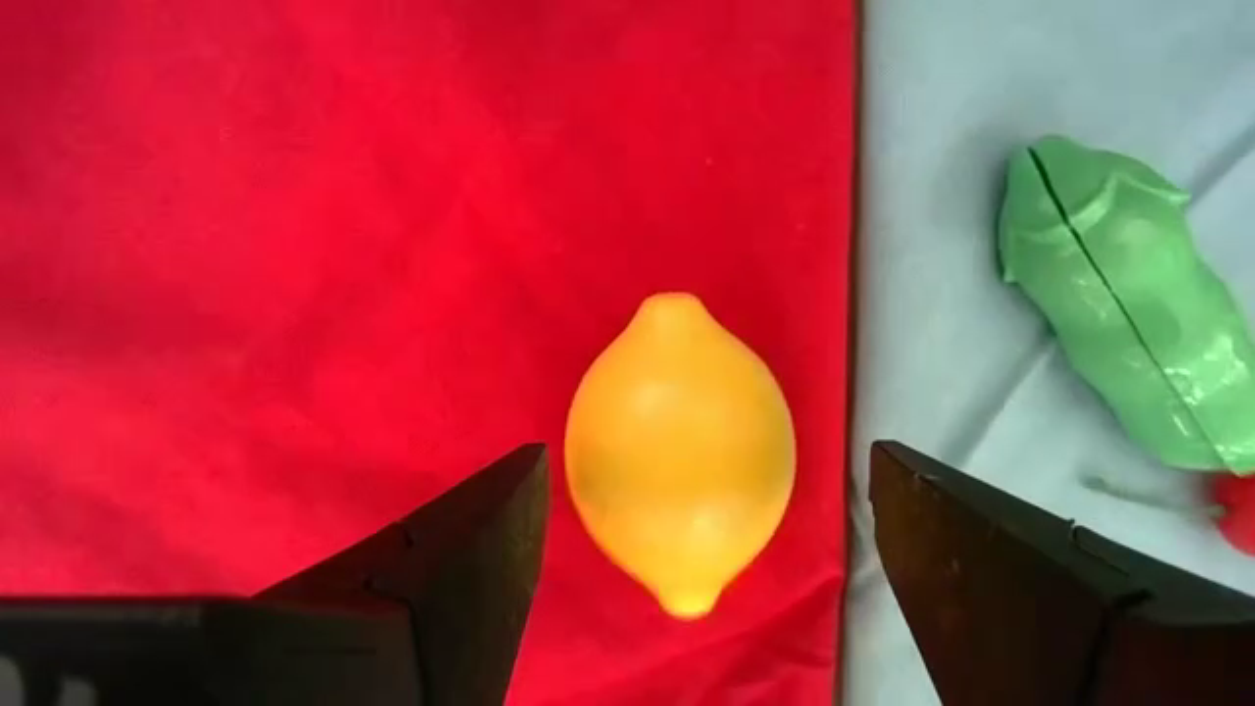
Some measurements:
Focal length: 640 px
Measured across, the yellow lemon at pixel (683, 452) comes to 0.04 m.
Of the yellow lemon at pixel (683, 452) and the blue cloth at pixel (942, 118), the camera is closer to the yellow lemon.
The straight-line distance between the red cloth at pixel (295, 234) and the yellow lemon at pixel (683, 452) is 0.09 m.
